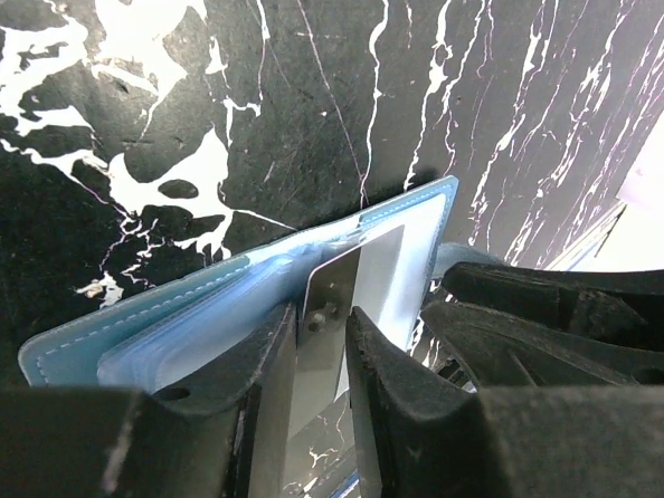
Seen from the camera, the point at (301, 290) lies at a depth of 14.3 centimeters.
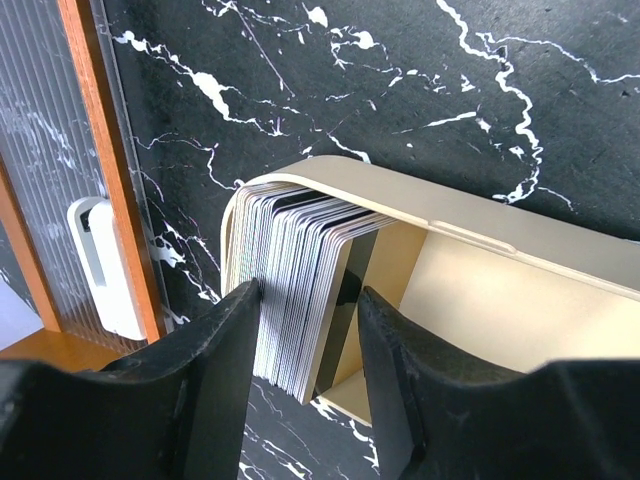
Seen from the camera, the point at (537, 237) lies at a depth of 12.1 centimeters.
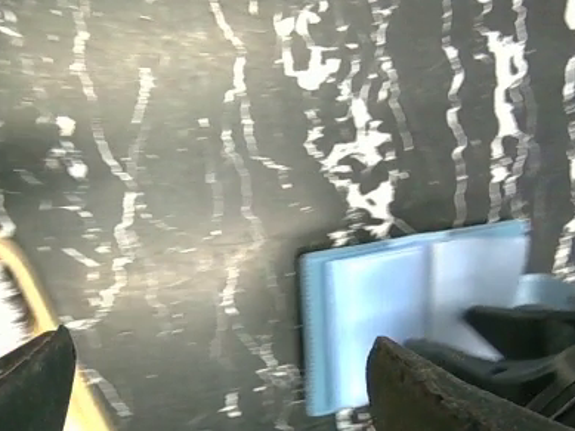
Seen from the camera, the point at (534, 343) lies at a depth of 34.7 centimeters.
